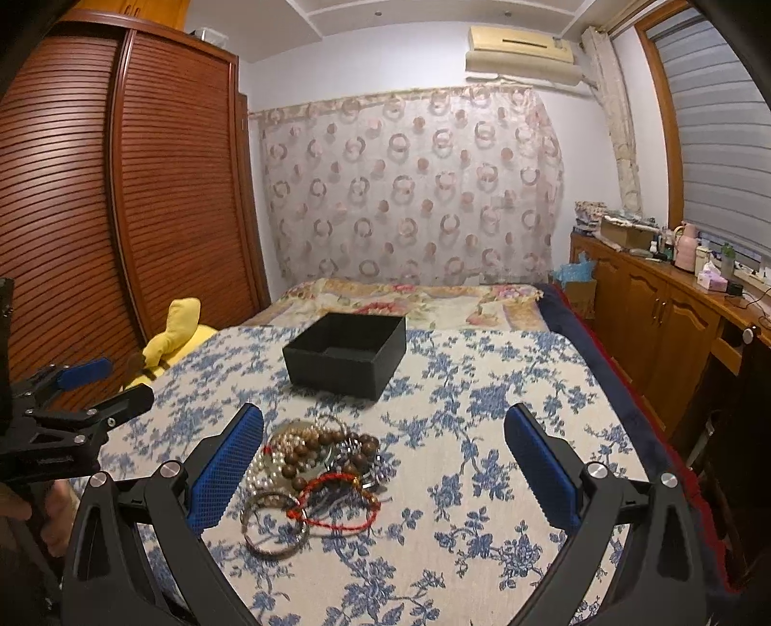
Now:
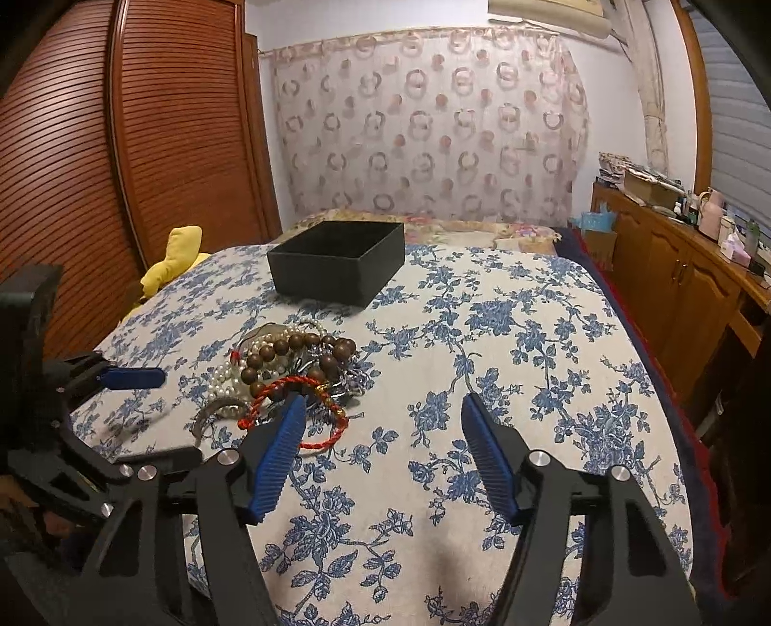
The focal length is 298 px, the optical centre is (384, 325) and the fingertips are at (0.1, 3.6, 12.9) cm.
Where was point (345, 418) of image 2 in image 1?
[377, 503]
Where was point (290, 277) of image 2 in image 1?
[306, 373]
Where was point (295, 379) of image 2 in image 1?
[334, 476]
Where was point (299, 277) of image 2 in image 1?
[316, 373]
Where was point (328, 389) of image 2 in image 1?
[361, 480]
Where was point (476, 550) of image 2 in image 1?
[495, 591]
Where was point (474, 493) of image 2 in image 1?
[489, 551]
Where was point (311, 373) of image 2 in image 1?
[346, 469]
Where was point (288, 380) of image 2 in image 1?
[327, 476]
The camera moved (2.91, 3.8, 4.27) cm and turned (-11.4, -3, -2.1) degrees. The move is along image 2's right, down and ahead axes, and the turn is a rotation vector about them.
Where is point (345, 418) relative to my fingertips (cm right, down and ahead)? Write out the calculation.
Same point in image 1: (377, 503)
Lens distortion: large, but it mostly cancels out here
With the camera's turn undone = (377, 503) rotated by (11.4, 3, 2.1) degrees = (388, 430)
Shift in x = 388 − 345 = 43 px
Pixels from centre = 388 − 384 = 4 px
Depth = (focal length × move right − pixels from centre × move ahead) / shift = (298 × 2.91 − 4 × 4.27) / 43 = (867.18 − 17.08) / 43 = 850.1 / 43 = 19.8 cm
Right of the camera ≈ -2.7 cm
Down from the camera ≈ 6.5 cm
From the fingertips = (right, down, depth) − fingertips = (-2.7, 6.5, 19.8) − (0.1, 3.6, 12.9) = (-2.8, 2.9, 6.9) cm
Between the fingers? no
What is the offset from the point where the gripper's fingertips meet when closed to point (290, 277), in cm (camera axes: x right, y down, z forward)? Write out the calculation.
Same point in image 1: (306, 373)
Lens distortion: too large to triangulate
Depth ≈ 33.4 cm
Right of the camera ≈ -11.0 cm
Down from the camera ≈ -5.6 cm
From the fingertips = (right, down, depth) − fingertips = (-11.0, -5.6, 33.4) − (0.1, 3.6, 12.9) = (-11.1, -9.2, 20.5) cm
Between the fingers? no
